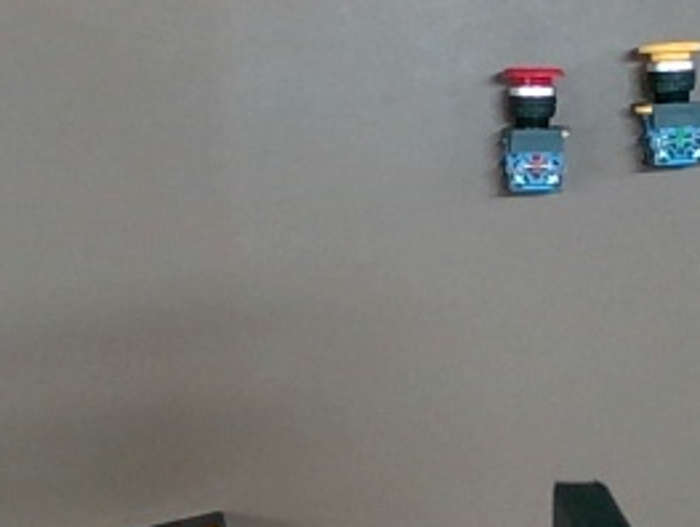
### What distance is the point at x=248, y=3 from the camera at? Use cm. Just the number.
63.9

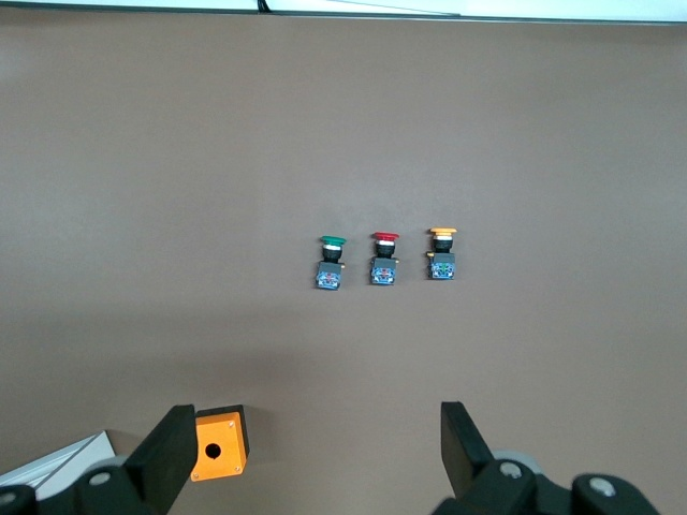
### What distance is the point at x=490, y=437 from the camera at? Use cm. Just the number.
65.8

